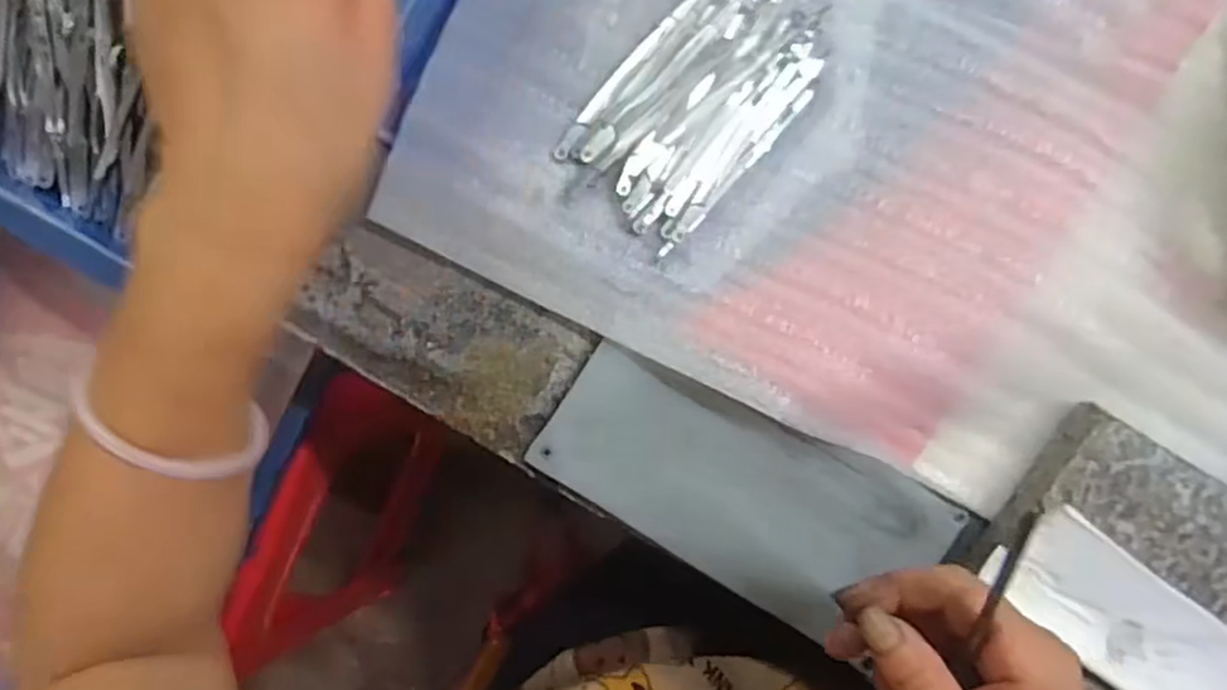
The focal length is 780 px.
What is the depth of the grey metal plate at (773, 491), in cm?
38.4
